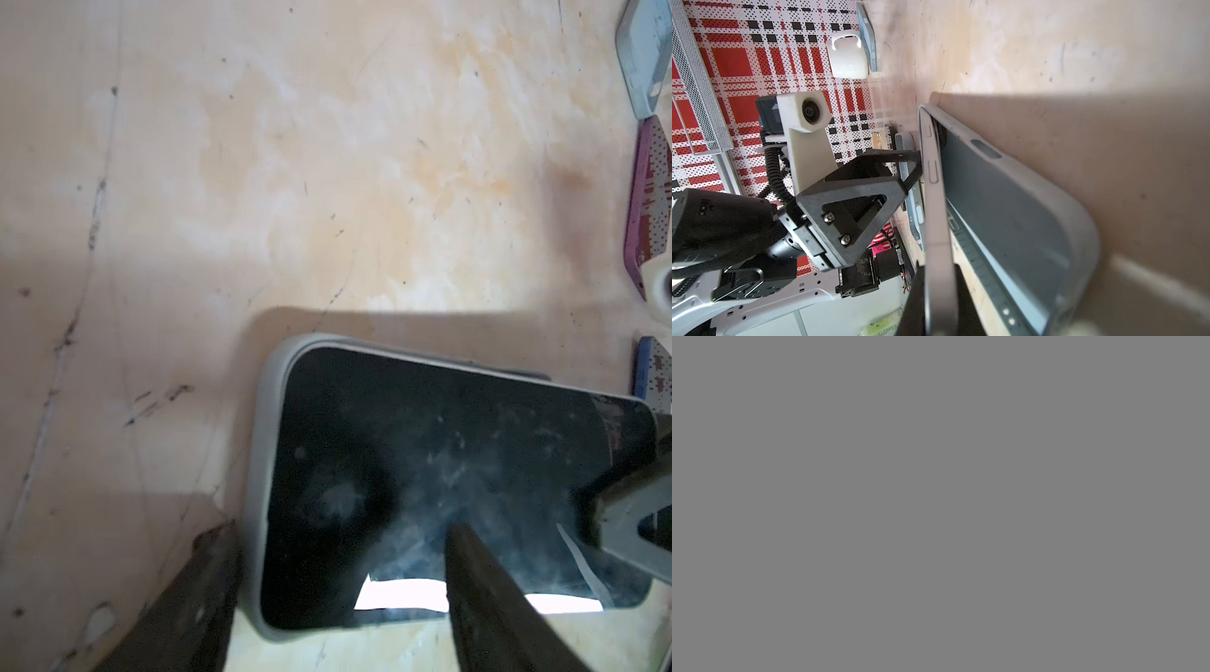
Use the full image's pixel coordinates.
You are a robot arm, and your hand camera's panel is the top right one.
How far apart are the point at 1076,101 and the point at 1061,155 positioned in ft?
0.06

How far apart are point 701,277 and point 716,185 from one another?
49.5cm

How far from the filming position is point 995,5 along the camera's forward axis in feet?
0.27

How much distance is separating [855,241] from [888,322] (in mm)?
983

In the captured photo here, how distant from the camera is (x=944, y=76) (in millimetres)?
138

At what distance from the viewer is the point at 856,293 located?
0.43 metres

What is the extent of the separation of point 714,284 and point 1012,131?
1.197 ft

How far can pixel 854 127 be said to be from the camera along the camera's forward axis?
0.71 m

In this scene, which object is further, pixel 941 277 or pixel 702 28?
pixel 702 28

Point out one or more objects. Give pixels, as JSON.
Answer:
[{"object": "pale phone case", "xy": [1024, 223]}]

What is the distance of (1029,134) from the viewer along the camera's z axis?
80 mm

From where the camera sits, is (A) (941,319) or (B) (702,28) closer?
(A) (941,319)

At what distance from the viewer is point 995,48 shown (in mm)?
87

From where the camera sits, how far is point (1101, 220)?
62 mm

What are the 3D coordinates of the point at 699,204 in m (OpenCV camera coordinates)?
(-0.194, 0.027, 0.166)

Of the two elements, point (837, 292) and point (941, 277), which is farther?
point (837, 292)

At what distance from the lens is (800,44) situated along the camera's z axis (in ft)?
1.99

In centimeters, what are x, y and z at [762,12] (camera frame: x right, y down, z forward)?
(-49.1, -40.2, 55.7)
